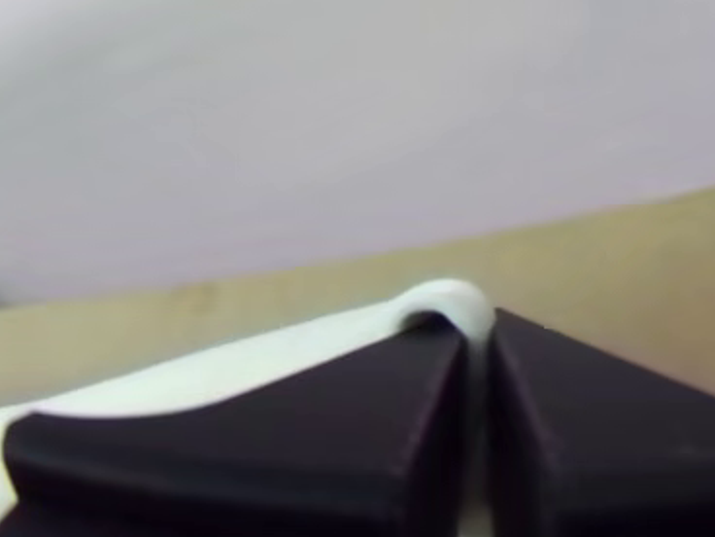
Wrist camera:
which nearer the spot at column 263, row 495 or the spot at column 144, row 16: spot at column 263, row 495
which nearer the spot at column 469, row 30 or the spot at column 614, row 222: spot at column 614, row 222
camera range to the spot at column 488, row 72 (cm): 32.8
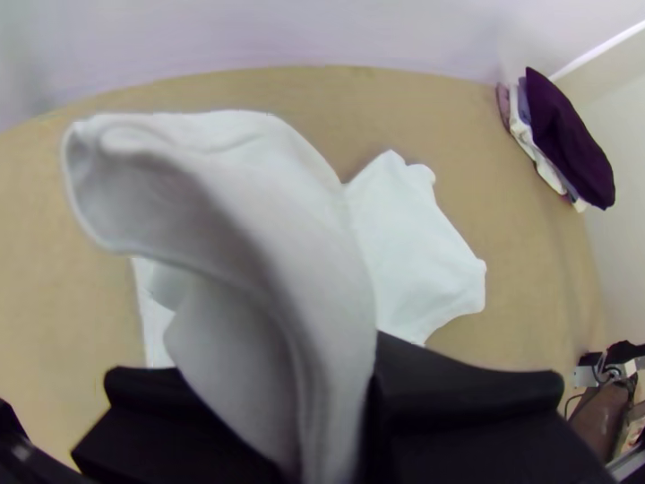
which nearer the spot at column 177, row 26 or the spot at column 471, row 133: spot at column 177, row 26
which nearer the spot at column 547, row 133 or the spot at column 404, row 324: spot at column 404, row 324
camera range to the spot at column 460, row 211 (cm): 39.9
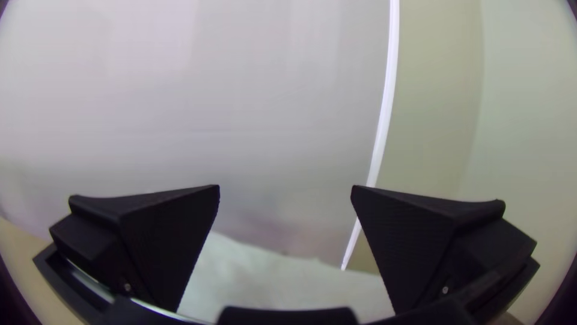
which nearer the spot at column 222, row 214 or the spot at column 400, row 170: spot at column 222, row 214
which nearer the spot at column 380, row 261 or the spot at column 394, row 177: spot at column 380, row 261
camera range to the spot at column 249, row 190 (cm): 39.4
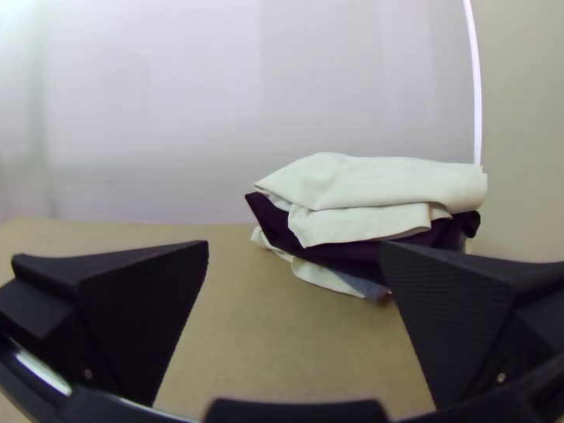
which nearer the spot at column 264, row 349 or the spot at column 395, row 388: spot at column 395, row 388
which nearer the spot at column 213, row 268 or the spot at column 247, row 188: spot at column 213, row 268
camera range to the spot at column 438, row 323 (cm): 6.4
